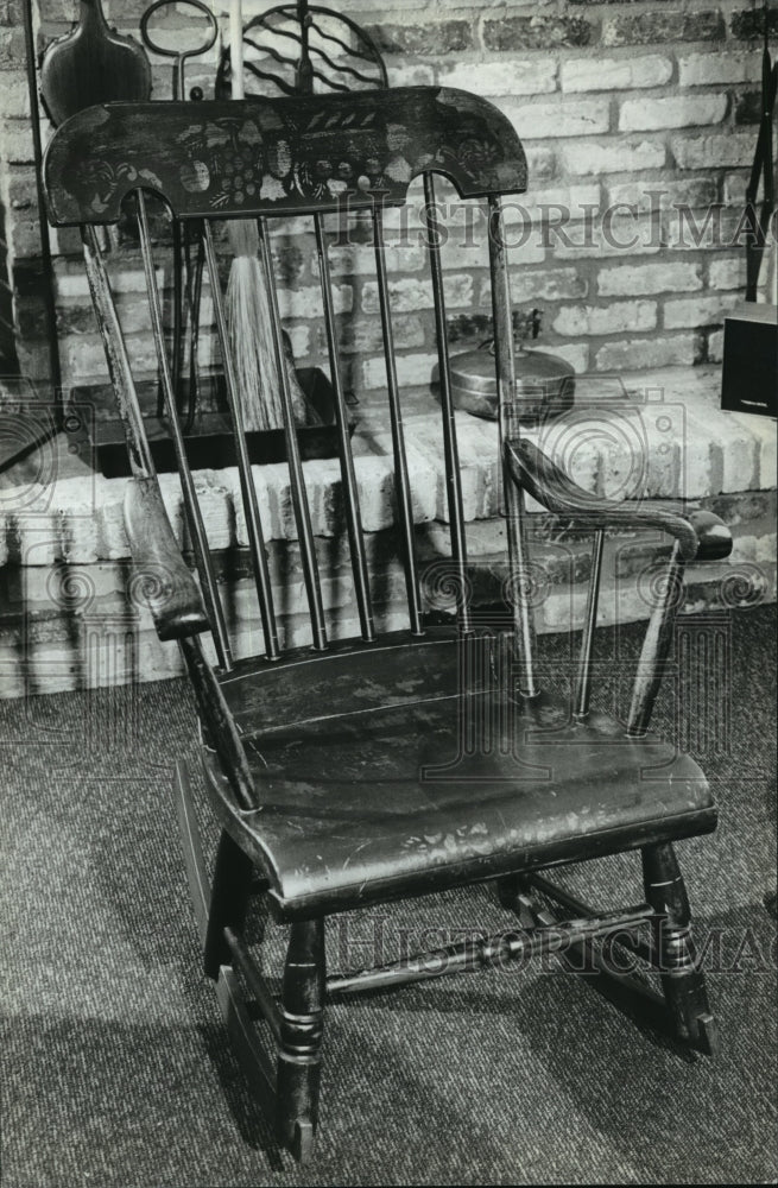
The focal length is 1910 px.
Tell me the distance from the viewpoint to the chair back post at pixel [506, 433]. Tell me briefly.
2.14 m, roughly.
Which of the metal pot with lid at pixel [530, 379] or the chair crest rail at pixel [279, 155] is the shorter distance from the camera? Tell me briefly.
the chair crest rail
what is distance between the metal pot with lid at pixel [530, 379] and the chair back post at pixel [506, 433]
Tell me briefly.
0.81 m
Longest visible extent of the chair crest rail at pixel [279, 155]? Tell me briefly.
My estimate is 0.52 m.
